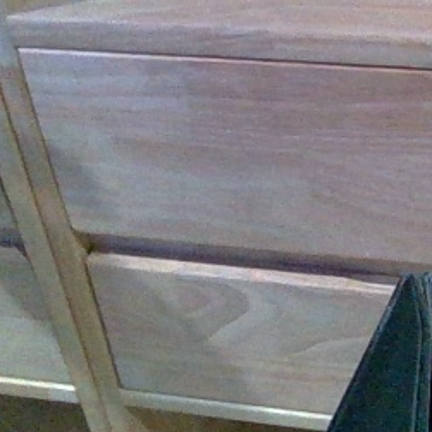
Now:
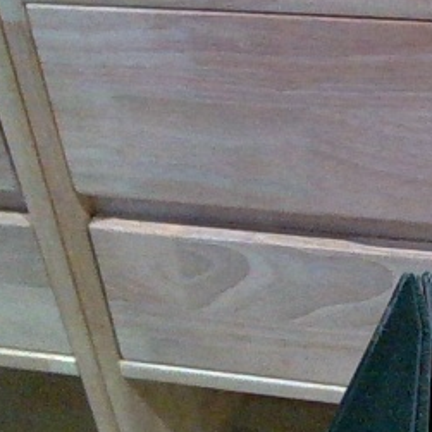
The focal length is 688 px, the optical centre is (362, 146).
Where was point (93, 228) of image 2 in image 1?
[91, 263]
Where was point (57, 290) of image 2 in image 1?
[56, 323]
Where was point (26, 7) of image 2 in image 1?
[18, 52]
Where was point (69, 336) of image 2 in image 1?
[68, 366]
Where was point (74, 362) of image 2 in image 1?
[74, 390]
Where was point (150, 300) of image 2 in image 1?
[149, 333]
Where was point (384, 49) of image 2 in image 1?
[384, 97]
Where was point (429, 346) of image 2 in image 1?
on the gripper
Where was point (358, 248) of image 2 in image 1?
[358, 287]
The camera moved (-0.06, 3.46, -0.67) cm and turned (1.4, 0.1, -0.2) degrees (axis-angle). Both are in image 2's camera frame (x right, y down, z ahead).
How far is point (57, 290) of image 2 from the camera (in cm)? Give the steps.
Match in image 1: (56, 323)
Lens distortion: small
Corrected for the turn = (56, 323) rotated by (-1.4, -0.1, 0.2) degrees = (52, 340)
Shift in y = 340 − 290 = 50 px
Pixels from centre = 340 − 146 = 194 px
Depth = (focal length × move down − pixels from centre × move ahead) ÷ shift = (688 × 3.46 − 194 × (-0.67)) ÷ 50 = (2380.48 − (-129.98)) ÷ 50 = 2510.46 ÷ 50 = 50.2 cm
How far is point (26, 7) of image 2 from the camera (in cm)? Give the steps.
Match in image 1: (18, 52)
Lens distortion: small
Corrected for the turn = (18, 52) rotated by (-1.4, -0.1, 0.2) degrees = (18, 68)
Shift in y = 68 − 7 = 61 px
Pixels from centre = 68 − 146 = -78 px
Depth = (focal length × move down − pixels from centre × move ahead) ÷ shift = (688 × 3.46 − (-78) × (-0.67)) ÷ 61 = (2380.48 − 52.26) ÷ 61 = 2328.22 ÷ 61 = 38.2 cm
